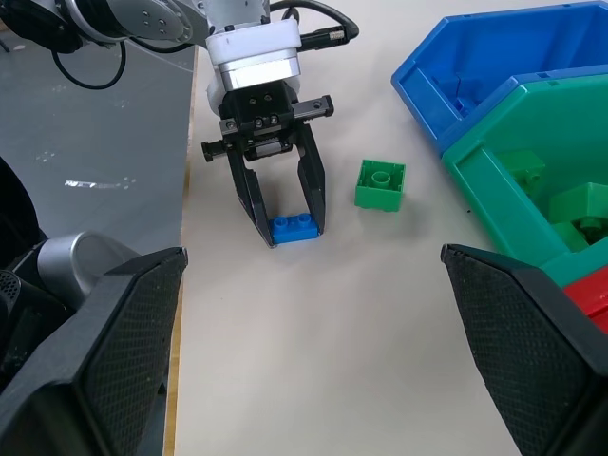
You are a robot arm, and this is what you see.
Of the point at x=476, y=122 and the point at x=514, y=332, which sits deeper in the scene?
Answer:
the point at x=476, y=122
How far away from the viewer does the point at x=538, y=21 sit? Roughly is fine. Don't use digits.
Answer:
three hundred sixteen millimetres
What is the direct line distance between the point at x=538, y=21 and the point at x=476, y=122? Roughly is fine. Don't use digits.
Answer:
one hundred forty-nine millimetres
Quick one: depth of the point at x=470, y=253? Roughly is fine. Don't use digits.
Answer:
ninety-one millimetres
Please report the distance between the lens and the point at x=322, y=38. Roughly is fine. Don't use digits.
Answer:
two hundred seventeen millimetres
